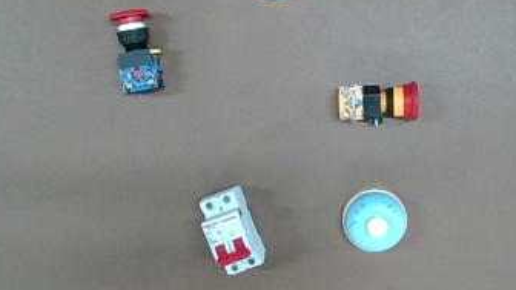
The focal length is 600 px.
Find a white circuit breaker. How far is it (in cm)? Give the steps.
Position in the image: (235, 243)
Opposite edges: (216, 193), (245, 269)
Span in the image = √((245 − 216)² + (269 − 193)²) = 81 px
Actual span ≈ 7.6 cm
Depth = focal length × actual span / span in the image = 600 × 7.6 / 81 = 56.3 cm
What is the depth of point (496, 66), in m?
0.589
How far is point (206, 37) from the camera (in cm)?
58.8
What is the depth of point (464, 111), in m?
0.594
